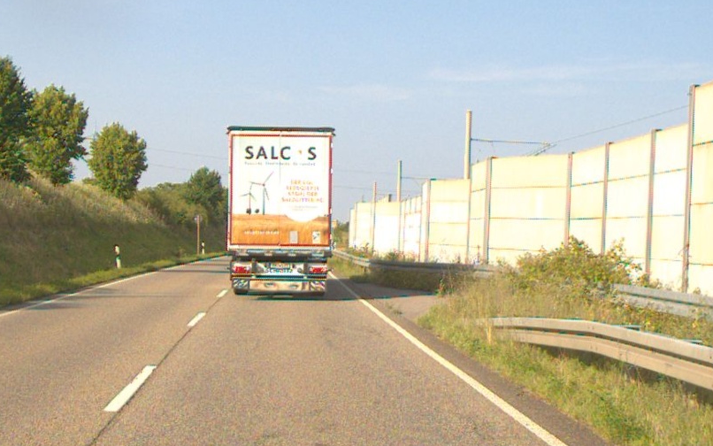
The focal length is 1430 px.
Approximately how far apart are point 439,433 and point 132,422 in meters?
2.52

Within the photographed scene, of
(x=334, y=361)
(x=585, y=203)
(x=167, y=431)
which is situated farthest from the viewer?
(x=585, y=203)

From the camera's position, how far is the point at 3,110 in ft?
222

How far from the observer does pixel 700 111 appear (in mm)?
25393

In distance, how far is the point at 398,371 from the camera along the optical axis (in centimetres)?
1660

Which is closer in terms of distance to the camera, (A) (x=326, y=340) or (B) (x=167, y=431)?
(B) (x=167, y=431)

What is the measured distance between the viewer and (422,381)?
50.9 feet

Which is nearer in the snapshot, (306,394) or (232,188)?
(306,394)

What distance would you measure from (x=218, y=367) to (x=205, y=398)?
3.29 m

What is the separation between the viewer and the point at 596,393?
1336 centimetres

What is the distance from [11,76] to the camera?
6781 cm

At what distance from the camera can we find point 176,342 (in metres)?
20.3

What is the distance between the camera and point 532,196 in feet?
157

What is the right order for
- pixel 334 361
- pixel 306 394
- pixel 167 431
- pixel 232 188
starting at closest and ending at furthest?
pixel 167 431
pixel 306 394
pixel 334 361
pixel 232 188

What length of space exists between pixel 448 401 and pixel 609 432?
2522mm

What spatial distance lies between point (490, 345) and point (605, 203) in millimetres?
23000

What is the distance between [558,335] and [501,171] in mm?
33459

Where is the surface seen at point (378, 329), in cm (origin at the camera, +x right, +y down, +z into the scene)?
(36, 170, 2381)

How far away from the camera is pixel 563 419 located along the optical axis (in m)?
12.3

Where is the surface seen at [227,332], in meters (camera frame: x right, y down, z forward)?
(-2.07, 1.67, 22.90)

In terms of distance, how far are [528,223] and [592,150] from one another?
5.75 m

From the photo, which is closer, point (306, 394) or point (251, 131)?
point (306, 394)

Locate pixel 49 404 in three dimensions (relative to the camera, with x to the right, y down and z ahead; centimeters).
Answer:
(-277, 156, 1278)
